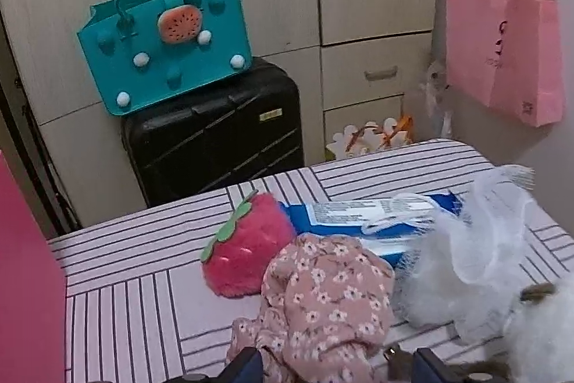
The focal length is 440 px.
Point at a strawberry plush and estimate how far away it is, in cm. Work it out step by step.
Location: (246, 251)
Edges: (215, 294), (278, 202)
Size in pixels = √((278 − 215)² + (294 − 202)²) = 112 px
Physical size ≈ 6.7 cm
Depth = focal length × physical size / size in pixels = 440 × 6.7 / 112 = 26.3 cm
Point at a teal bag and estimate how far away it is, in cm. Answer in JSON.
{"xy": [166, 48], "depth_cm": 67.6}
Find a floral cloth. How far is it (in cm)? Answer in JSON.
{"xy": [328, 316], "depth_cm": 15.9}
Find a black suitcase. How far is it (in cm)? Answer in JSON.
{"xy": [211, 128], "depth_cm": 76.8}
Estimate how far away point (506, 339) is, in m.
0.199
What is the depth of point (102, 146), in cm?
89.1
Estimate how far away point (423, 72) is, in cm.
116.5
